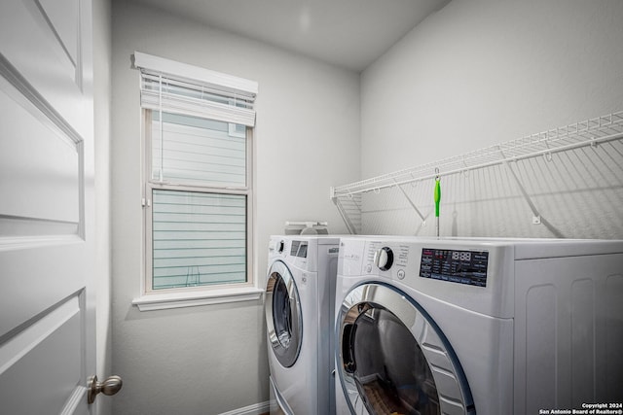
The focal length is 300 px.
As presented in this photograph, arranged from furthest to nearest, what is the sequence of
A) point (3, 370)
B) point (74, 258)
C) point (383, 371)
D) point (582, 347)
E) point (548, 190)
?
1. point (548, 190)
2. point (383, 371)
3. point (582, 347)
4. point (74, 258)
5. point (3, 370)

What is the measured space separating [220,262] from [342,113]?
1.55 metres

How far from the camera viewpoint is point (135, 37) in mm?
1787

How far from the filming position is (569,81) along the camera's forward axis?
1233 mm

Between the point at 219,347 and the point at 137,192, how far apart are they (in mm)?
1117

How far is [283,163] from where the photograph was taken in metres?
2.22

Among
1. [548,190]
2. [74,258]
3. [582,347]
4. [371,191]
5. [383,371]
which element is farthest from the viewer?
[371,191]

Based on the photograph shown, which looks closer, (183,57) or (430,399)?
(430,399)

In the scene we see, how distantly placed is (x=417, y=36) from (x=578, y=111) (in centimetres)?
116

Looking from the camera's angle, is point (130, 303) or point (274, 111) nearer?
point (130, 303)

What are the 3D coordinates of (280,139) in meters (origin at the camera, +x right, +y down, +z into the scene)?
(-0.23, -0.51, 2.22)

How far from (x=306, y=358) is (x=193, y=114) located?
1.65 metres

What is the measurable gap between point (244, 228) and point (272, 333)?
77cm

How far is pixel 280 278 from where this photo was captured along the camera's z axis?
1.78m

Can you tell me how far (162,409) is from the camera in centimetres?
177

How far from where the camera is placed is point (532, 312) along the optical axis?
2.29 ft

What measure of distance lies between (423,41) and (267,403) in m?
2.69

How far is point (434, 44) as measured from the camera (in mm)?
1860

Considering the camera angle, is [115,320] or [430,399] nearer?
[430,399]

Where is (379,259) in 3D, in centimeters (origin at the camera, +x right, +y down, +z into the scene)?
(23, 17, 98)

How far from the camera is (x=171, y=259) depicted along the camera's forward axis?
1.96m

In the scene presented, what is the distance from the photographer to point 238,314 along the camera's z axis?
2.01 m

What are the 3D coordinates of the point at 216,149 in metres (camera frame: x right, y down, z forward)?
(-0.68, -0.42, 2.12)
